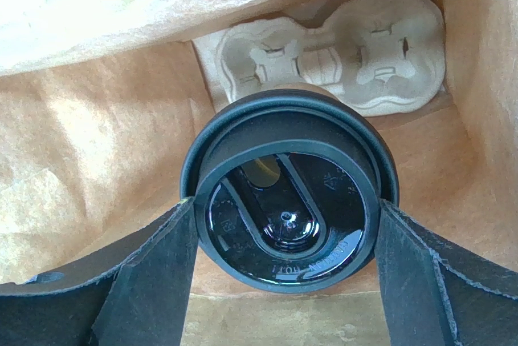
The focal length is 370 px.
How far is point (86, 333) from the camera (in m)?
0.064
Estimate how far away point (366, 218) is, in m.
0.137
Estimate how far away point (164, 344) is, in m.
0.104
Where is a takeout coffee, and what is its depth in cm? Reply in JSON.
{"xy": [290, 190], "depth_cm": 14.0}
